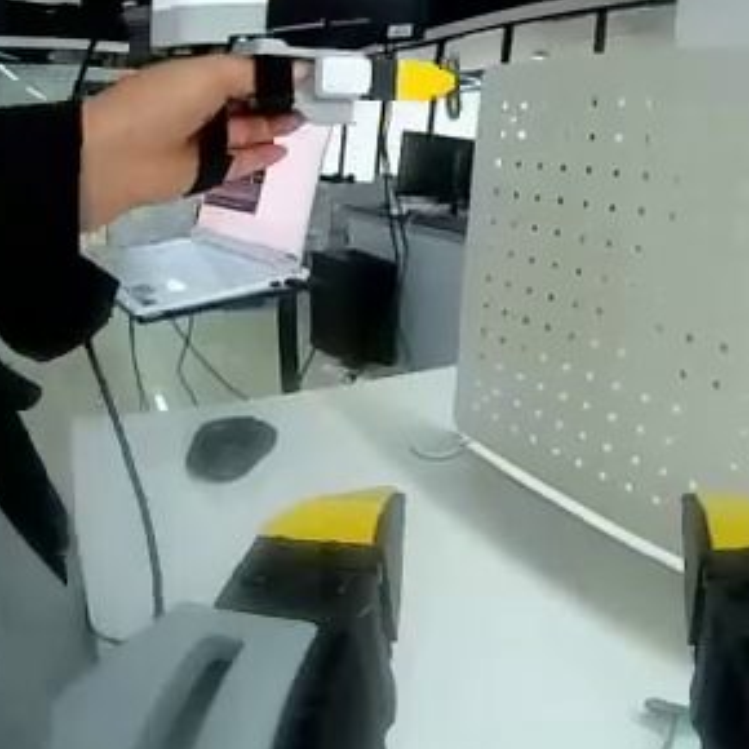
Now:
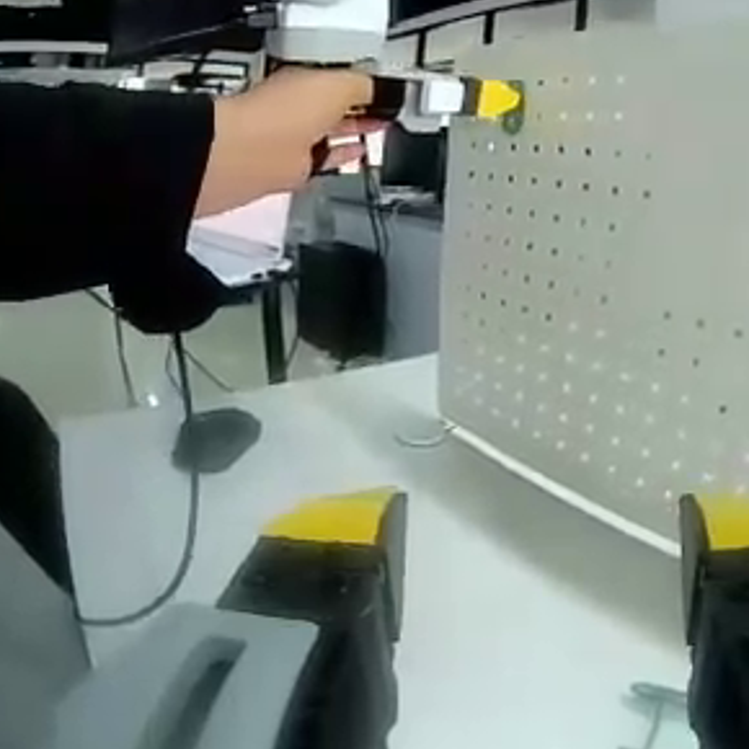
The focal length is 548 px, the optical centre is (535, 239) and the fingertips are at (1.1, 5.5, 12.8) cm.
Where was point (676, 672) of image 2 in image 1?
[685, 683]
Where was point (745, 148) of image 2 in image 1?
out of view
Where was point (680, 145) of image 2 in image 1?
[705, 169]
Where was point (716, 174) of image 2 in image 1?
[741, 199]
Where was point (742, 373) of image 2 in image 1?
out of view
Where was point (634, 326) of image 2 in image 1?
[656, 347]
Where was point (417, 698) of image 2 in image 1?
[420, 706]
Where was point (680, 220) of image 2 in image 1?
[700, 243]
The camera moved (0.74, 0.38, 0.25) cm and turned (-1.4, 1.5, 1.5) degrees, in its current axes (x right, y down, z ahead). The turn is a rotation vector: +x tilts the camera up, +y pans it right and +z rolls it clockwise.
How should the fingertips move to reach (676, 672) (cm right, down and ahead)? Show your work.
Match in image 1: (685, 683)
Lens distortion: too large to triangulate
Estimated depth ≈ 23.2 cm
Right of the camera ≈ 8.1 cm
Down from the camera ≈ 24.7 cm
Offset = (right, down, depth) - fingertips = (8.1, 24.7, 23.2) - (1.1, 5.5, 12.8) = (7.0, 19.2, 10.4) cm
Between the fingers? no
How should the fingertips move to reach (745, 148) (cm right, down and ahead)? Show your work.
Match in image 1: out of view, so can't triangulate
Estimated depth ≈ 30.7 cm
Right of the camera ≈ 12.5 cm
Down from the camera ≈ -5.4 cm
Offset = (right, down, depth) - fingertips = (12.5, -5.4, 30.7) - (1.1, 5.5, 12.8) = (11.4, -10.9, 17.9) cm
Between the fingers? no
